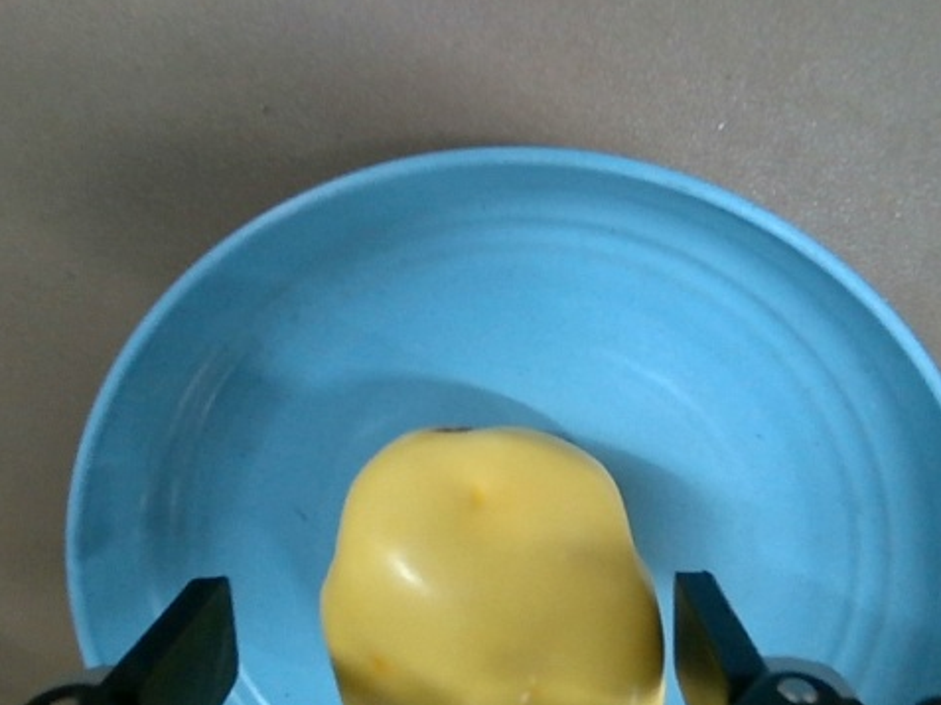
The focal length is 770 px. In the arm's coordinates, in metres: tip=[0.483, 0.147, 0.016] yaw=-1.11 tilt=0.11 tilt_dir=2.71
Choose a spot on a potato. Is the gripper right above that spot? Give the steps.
Potato: pixel (492, 642)
Where the gripper would land: (455, 636)
Offset right in the image ≈ 0.011 m
Offset up in the image ≈ 0.017 m
Image right, in the arm's axes = (cos(yaw), sin(yaw)) = (cos(-1.11), sin(-1.11)) = (0.445, -0.896)
Image up, in the arm's axes = (-sin(yaw), cos(yaw)) = (0.896, 0.445)
Move = offset right * image right + offset up * image up = 0.011 * (0.445, -0.896) + 0.017 * (0.896, 0.445) = (0.020, -0.002) m
Goal = tip + move = (0.483, 0.147) + (0.020, -0.002) = (0.503, 0.145) m
Length of the move = sqrt(0.020^2 + (-0.002)^2) = 0.02010 m
Lined up (within 0.02 m)? 0.02010 >= 0.02, so no
